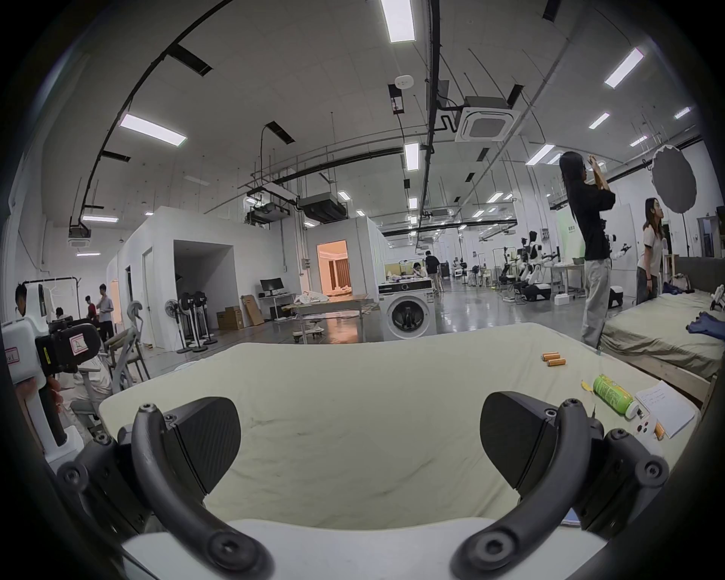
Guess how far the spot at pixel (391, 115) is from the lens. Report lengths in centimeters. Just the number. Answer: 466.7
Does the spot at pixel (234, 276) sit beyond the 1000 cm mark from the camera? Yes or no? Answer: No
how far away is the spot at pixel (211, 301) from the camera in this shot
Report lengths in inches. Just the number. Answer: 221.5
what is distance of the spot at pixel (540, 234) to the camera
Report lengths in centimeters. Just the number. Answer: 518.5
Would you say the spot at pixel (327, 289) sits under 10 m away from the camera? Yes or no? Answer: Yes
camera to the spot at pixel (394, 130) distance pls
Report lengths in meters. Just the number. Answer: 5.227
